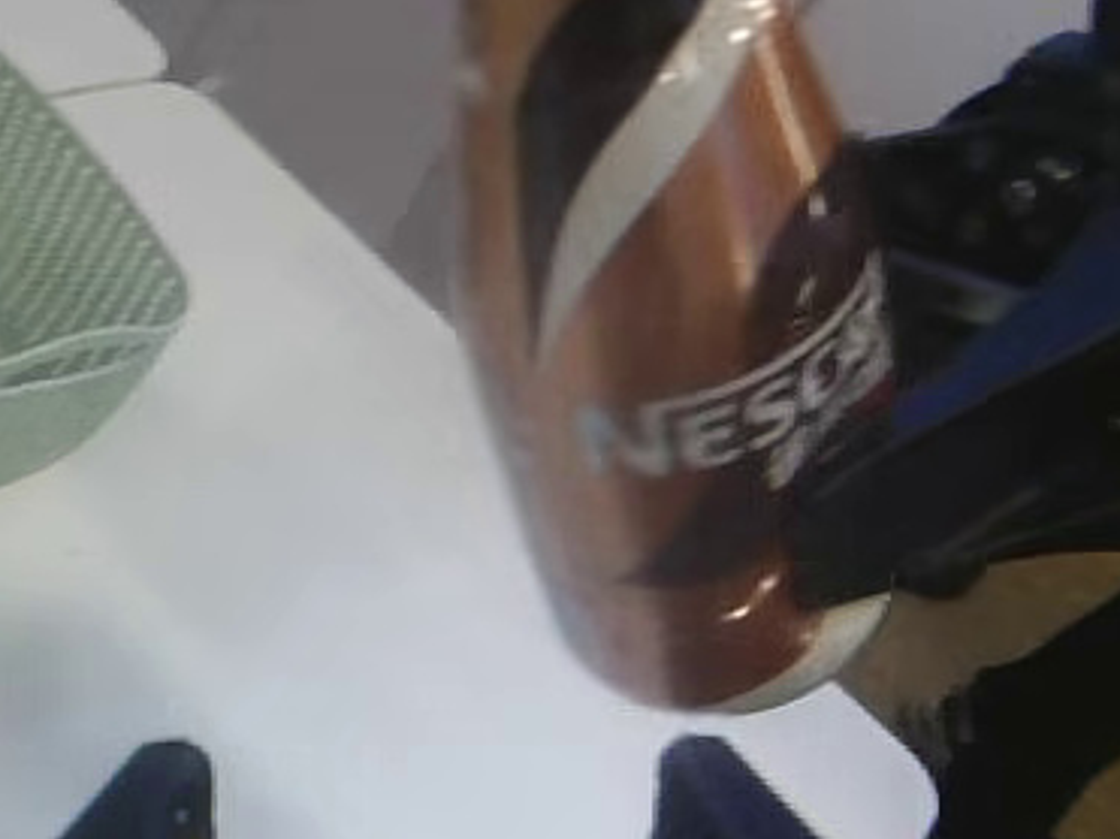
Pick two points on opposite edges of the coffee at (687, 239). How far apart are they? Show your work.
Real size ≈ 5.0 cm
Edge pixels: (459, 255), (875, 226)
Size in pixels = √((875 − 459)² + (255 − 226)²) = 417 px
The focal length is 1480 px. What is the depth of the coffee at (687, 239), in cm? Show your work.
Depth = focal length × real size ÷ size in pixels = 1480 × 5.0 ÷ 417 = 17.7 cm
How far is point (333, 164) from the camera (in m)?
2.058
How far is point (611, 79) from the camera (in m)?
0.156
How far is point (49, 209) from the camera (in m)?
0.640
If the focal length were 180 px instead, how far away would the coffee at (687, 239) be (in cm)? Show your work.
Depth = focal length × real size ÷ size in pixels = 180 × 5.0 ÷ 417 = 2.2 cm
